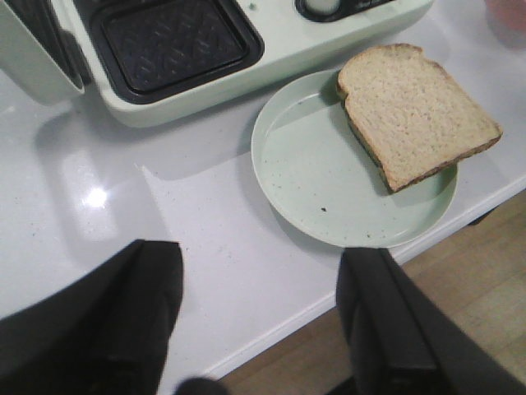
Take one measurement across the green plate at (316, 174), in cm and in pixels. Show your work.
Physical size ≈ 18.0 cm
Opposite edges: (263, 107), (421, 232)
Size in the image = √((421 - 263)² + (232 - 107)²) = 201 px
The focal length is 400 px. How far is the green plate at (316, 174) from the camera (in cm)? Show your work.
Distance = focal length × physical size / size in the image = 400 × 18.0 / 201 = 35.8 cm
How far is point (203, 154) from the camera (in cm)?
38.1
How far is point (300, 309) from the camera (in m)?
0.320
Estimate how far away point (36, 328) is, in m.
0.070
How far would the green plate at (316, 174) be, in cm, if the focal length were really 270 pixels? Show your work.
Distance = focal length × physical size / size in the image = 270 × 18.0 / 201 = 24.2 cm
